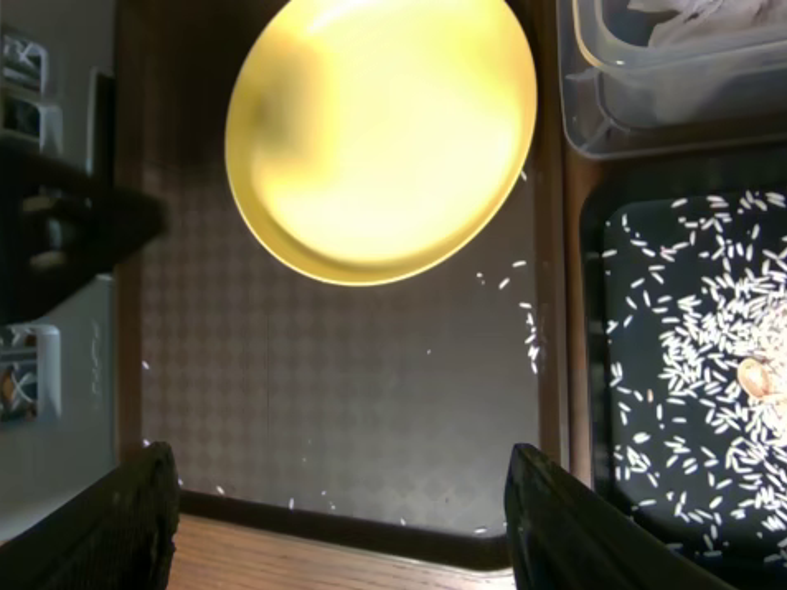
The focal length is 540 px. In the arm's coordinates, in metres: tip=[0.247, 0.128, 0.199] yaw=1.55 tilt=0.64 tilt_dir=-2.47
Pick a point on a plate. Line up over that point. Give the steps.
Plate: pixel (385, 98)
Going straight down, the gripper lands at: (508, 378)
Offset right in the picture: about -0.067 m
Offset up in the picture: about 0.161 m
Picture right, in the arm's axes = (cos(yaw), sin(yaw)) = (cos(1.55), sin(1.55)) = (0.021, 1.000)
Picture up, in the arm's axes = (-sin(yaw), cos(yaw)) = (-1.000, 0.021)
Move = offset right * picture right + offset up * picture up = -0.067 * (0.021, 1.000) + 0.161 * (-1.000, 0.021) = (-0.162, -0.064) m
Target = tip + move = (0.247, 0.128) + (-0.162, -0.064) = (0.085, 0.064) m
Length of the move = sqrt((-0.162)^2 + (-0.064)^2) = 0.174 m
Already lined up (within 0.02 m)? 0.174 >= 0.02, so no
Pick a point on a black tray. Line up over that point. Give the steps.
Black tray: pixel (642, 190)
Going straight down, the gripper lands at: (508, 378)
Offset right in the picture: about 0.064 m
Offset up in the picture: about 0.093 m
Picture right, in the arm's axes = (cos(yaw), sin(yaw)) = (cos(1.55), sin(1.55)) = (0.021, 1.000)
Picture up, in the arm's axes = (-sin(yaw), cos(yaw)) = (-1.000, 0.021)
Move = offset right * picture right + offset up * picture up = 0.064 * (0.021, 1.000) + 0.093 * (-1.000, 0.021) = (-0.092, 0.066) m
Target = tip + move = (0.247, 0.128) + (-0.092, 0.066) = (0.155, 0.194) m
Length of the move = sqrt((-0.092)^2 + 0.066^2) = 0.113 m
Already lined up (within 0.02 m)? 0.113 >= 0.02, so no
